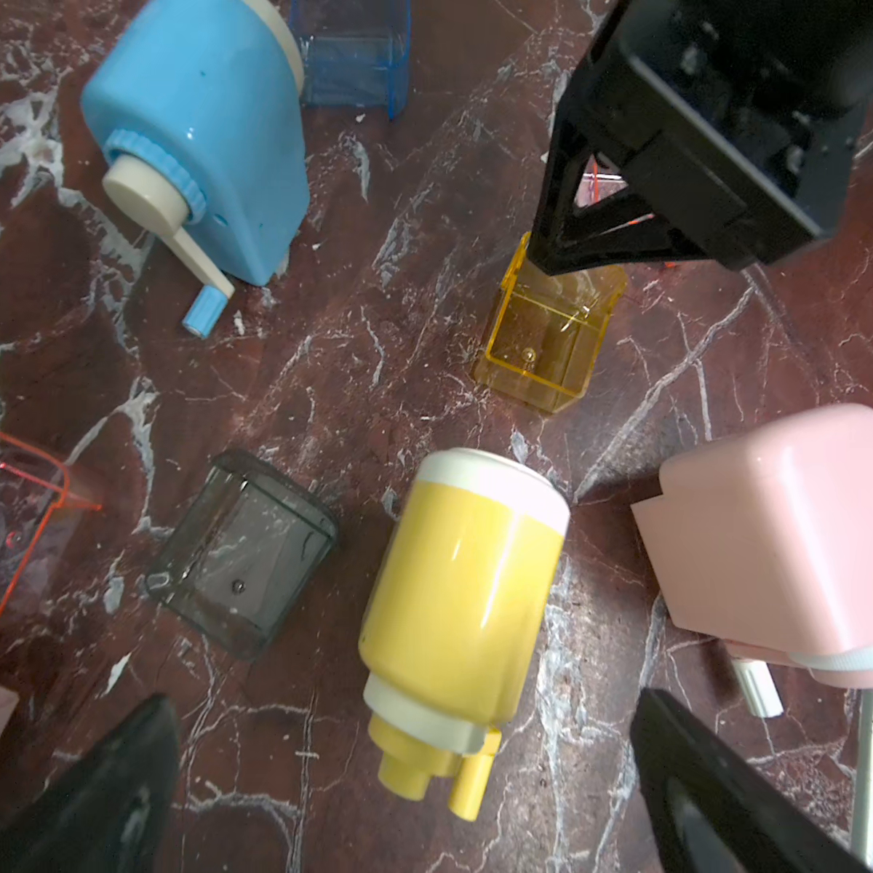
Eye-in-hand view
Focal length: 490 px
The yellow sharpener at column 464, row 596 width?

about 4.6cm

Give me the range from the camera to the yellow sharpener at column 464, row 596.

about 12.7cm

